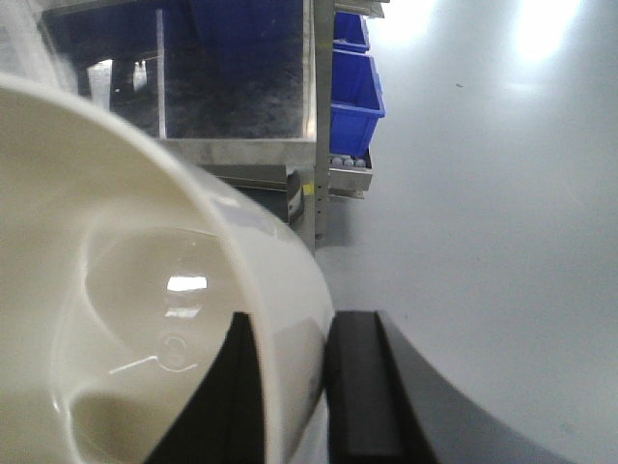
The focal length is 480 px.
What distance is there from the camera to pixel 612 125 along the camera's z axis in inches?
71.14

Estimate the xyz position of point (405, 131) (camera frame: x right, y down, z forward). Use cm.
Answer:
(36.7, -32.2, 182.0)

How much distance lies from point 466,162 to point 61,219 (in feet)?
5.44

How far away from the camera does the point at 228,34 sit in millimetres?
815

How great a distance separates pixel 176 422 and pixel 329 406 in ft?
0.10

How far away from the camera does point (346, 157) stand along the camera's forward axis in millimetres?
1357

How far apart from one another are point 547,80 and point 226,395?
7.540 feet

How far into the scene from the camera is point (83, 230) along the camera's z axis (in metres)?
0.16

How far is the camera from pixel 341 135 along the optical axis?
1.31 metres

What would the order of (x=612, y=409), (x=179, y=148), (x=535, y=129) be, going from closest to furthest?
(x=179, y=148)
(x=612, y=409)
(x=535, y=129)

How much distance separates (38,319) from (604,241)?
1.56 metres

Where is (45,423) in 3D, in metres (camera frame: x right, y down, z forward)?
(-0.082, 0.065, 0.150)

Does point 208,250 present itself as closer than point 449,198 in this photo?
Yes

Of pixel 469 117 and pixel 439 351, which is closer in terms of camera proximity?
pixel 439 351

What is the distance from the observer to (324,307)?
0.12 meters

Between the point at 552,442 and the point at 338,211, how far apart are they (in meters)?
0.82

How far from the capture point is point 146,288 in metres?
0.17

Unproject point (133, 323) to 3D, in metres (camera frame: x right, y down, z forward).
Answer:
(-0.063, 0.038, 0.172)

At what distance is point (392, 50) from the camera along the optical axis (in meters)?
2.29

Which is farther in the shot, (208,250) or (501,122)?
(501,122)

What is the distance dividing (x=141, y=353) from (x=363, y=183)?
118.5cm

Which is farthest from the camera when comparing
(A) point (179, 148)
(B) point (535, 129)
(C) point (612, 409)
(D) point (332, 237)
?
(B) point (535, 129)

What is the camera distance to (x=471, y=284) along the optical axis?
1.31 meters
